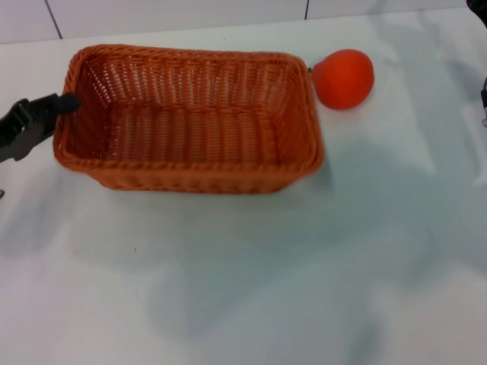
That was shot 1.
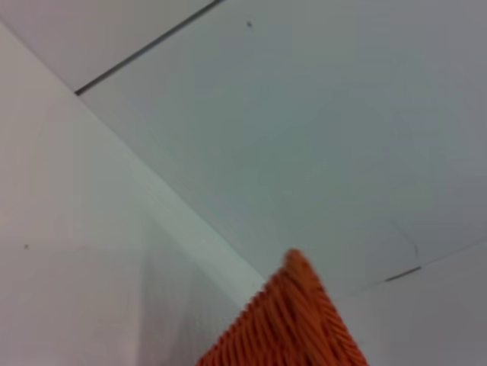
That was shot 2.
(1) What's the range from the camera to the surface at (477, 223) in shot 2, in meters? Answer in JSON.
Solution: {"result_m": 0.474}
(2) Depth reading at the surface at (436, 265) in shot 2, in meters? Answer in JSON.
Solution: {"result_m": 0.531}
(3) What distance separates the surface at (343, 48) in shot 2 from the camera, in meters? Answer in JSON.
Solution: {"result_m": 0.336}
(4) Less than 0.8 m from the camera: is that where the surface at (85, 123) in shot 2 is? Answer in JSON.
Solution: {"result": true}
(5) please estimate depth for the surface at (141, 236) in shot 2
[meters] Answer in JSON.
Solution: {"result_m": 0.362}
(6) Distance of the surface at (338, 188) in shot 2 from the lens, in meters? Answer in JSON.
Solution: {"result_m": 0.443}
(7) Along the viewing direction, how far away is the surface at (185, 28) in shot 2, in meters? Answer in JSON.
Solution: {"result_m": 0.329}
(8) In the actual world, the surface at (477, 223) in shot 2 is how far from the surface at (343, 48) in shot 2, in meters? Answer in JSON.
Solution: {"result_m": 0.255}
